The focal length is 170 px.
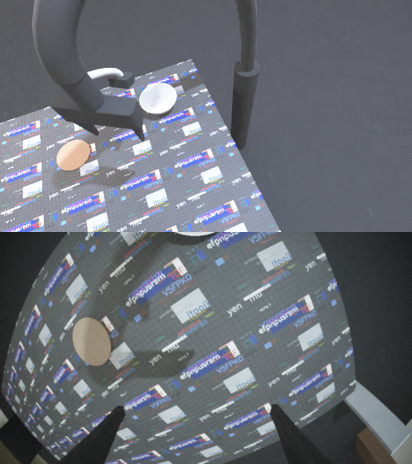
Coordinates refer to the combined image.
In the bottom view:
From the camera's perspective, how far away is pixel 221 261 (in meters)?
0.238

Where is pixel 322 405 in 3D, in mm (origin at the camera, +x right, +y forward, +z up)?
(293, 340, -145)

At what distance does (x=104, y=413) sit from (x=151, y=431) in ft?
0.417

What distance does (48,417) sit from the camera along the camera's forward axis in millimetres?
379

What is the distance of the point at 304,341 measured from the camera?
0.924 ft

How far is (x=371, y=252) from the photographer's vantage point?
672mm

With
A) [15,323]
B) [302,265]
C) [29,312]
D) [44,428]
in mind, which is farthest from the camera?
[15,323]

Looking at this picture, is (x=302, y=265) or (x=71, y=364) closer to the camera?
(x=302, y=265)

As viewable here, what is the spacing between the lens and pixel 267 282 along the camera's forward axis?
9.74 inches

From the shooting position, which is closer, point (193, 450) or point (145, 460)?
point (193, 450)

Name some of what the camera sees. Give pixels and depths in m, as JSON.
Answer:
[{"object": "coaster", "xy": [92, 341], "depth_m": 0.278}]

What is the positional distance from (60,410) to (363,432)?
273.7 cm

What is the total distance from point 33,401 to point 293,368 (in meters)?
0.799

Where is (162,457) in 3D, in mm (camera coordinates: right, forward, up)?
(-125, 404, -312)

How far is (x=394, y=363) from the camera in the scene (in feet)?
3.242

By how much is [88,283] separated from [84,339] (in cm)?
11.0

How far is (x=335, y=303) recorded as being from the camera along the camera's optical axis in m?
0.254

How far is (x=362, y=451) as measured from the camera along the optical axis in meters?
1.240
